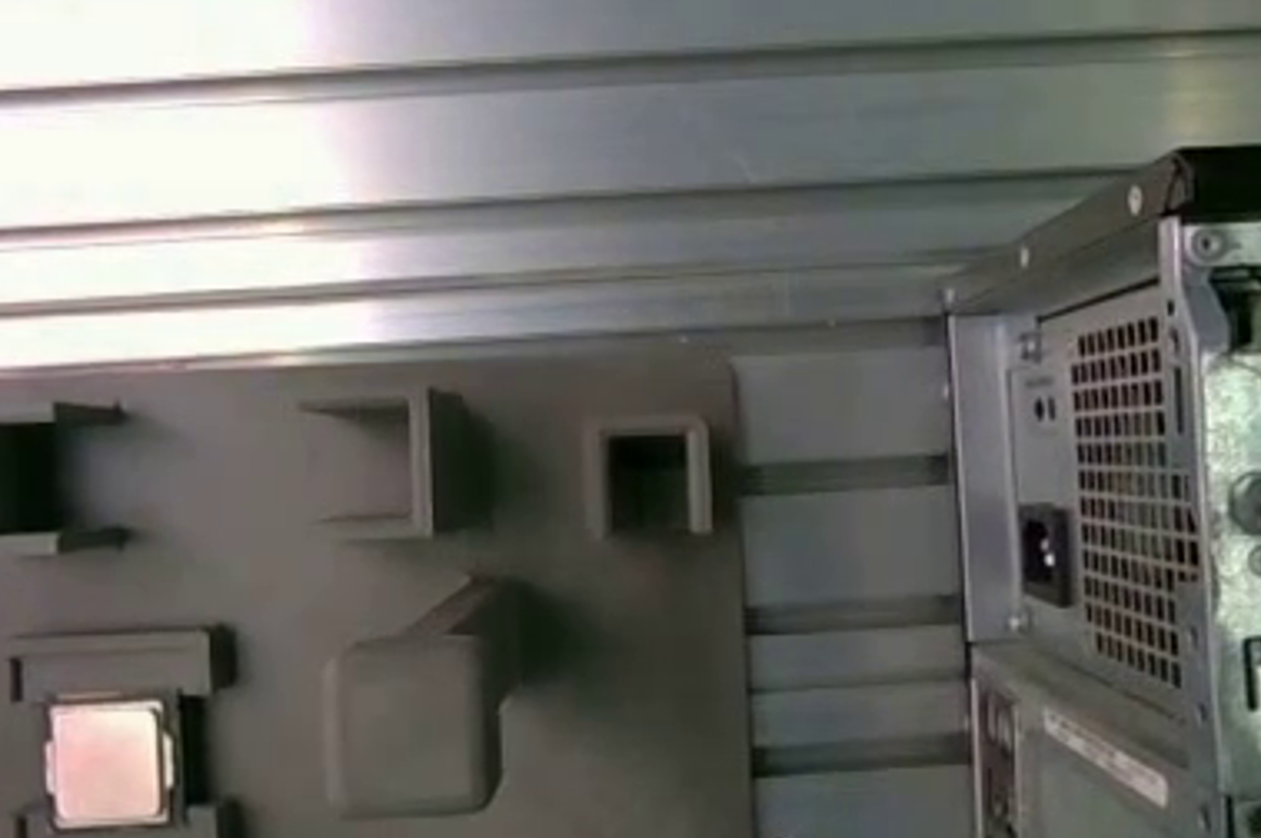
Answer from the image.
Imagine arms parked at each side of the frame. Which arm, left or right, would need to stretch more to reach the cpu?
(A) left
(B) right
B
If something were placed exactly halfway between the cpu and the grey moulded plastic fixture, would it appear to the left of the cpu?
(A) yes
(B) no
B
